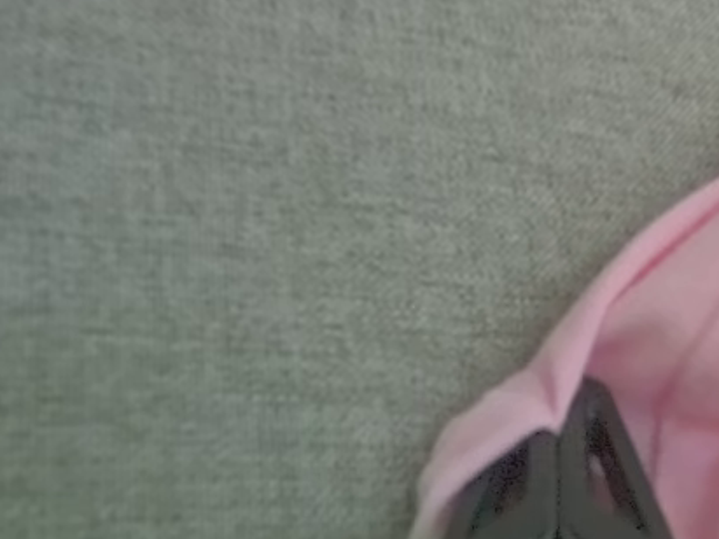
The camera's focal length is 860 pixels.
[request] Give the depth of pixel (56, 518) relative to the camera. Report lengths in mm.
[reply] roughly 81 mm
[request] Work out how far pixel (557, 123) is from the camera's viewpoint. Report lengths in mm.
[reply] roughly 110 mm
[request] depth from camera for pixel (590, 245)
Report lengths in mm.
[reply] roughly 104 mm
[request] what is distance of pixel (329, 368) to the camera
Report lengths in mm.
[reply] roughly 91 mm
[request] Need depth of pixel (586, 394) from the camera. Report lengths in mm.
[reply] roughly 93 mm
